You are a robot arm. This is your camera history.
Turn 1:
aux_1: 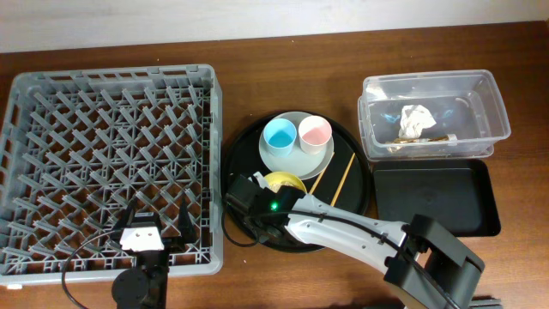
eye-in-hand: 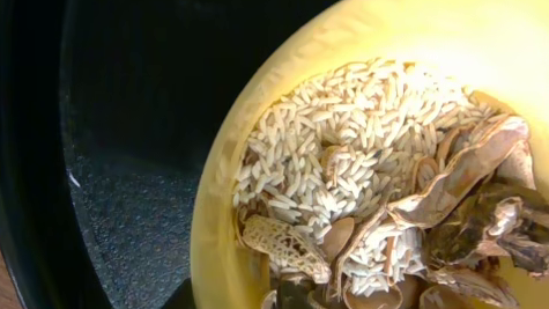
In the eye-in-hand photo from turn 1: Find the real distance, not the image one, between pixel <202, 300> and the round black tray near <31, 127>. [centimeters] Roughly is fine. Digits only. 8
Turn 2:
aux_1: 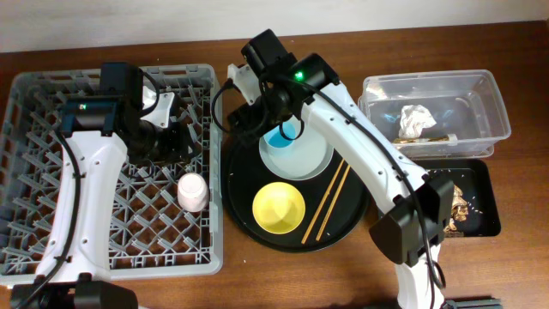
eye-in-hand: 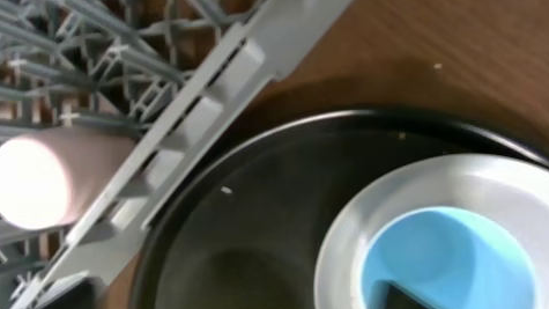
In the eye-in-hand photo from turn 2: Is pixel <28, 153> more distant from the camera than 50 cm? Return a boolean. false
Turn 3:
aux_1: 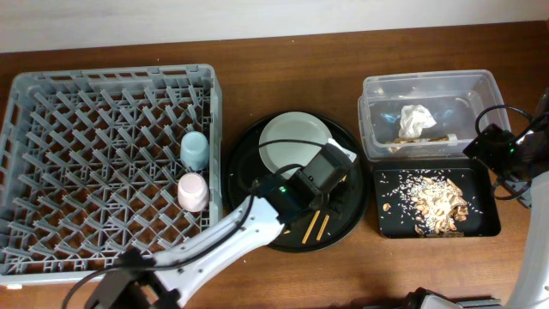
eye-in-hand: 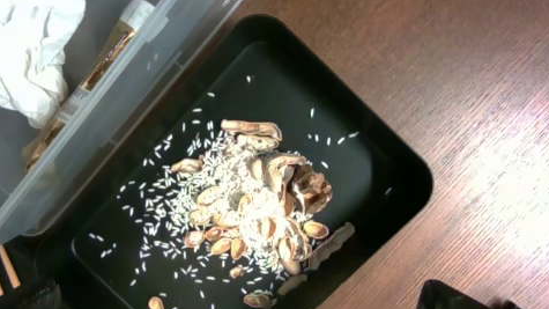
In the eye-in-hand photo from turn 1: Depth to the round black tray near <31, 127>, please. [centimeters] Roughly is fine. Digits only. 11
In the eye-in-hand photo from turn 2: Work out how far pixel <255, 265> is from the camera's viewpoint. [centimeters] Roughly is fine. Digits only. 29
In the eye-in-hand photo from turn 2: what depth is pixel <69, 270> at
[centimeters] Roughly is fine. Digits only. 22
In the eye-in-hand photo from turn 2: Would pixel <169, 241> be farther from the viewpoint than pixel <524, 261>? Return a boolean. true
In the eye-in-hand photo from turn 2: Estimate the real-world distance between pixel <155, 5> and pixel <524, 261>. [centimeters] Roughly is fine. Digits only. 29
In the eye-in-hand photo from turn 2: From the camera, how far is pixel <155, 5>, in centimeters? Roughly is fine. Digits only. 30
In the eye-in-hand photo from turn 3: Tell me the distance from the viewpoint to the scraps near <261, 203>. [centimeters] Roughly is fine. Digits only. 30
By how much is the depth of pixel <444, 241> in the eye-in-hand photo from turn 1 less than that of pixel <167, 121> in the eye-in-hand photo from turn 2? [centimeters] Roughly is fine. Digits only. 8
